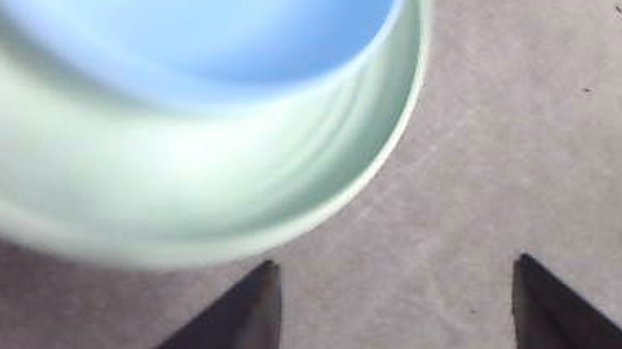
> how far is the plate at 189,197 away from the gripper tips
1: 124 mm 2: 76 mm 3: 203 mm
1
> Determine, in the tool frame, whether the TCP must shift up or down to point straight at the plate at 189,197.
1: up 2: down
2
